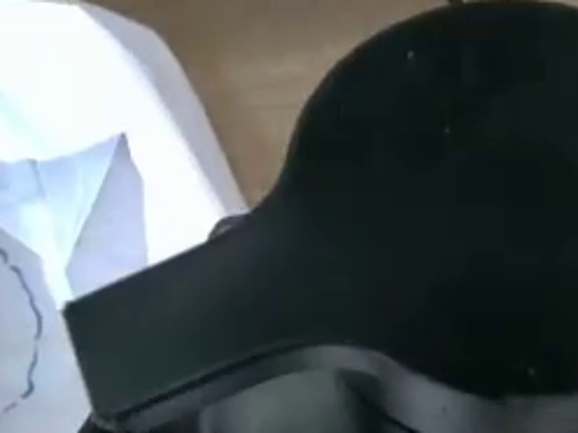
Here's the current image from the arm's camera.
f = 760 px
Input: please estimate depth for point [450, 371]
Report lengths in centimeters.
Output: 5 centimetres
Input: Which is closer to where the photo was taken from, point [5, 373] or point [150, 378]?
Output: Point [150, 378]
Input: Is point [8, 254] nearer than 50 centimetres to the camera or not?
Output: Yes
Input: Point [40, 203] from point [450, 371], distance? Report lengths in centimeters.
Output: 29 centimetres
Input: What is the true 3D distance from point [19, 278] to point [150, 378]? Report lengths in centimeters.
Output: 27 centimetres
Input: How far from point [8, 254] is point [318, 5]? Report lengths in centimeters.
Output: 16 centimetres
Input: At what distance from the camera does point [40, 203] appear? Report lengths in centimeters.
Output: 32 centimetres
